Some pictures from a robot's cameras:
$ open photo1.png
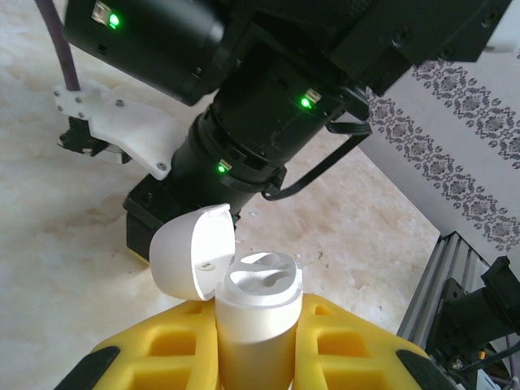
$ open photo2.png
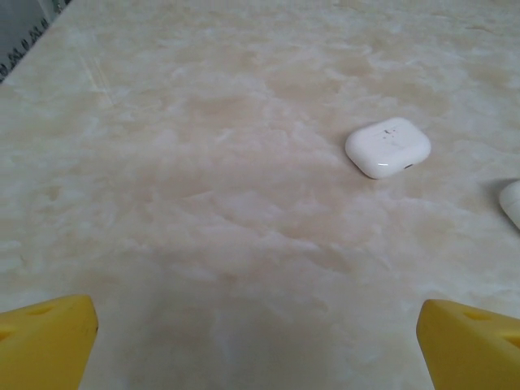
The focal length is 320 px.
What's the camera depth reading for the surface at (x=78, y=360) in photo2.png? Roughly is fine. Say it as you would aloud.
nine centimetres

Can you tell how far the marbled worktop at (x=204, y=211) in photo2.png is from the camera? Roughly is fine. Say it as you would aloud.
twenty-two centimetres

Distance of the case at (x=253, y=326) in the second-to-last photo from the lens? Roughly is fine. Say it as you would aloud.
seven centimetres

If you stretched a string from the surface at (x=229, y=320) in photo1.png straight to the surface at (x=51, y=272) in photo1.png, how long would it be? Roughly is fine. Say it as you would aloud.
twenty-one centimetres

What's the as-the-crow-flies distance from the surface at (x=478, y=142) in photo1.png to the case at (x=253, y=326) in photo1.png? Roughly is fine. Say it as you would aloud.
seventy-six centimetres

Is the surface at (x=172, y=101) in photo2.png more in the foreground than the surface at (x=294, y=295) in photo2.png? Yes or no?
no

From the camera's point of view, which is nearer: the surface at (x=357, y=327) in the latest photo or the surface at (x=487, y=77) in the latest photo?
the surface at (x=357, y=327) in the latest photo

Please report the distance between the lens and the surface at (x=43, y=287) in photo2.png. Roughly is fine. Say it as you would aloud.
nineteen centimetres

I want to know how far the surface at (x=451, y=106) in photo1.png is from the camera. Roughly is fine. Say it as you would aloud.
sixty-six centimetres

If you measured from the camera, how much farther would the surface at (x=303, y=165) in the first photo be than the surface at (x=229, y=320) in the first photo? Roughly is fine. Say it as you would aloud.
forty-six centimetres

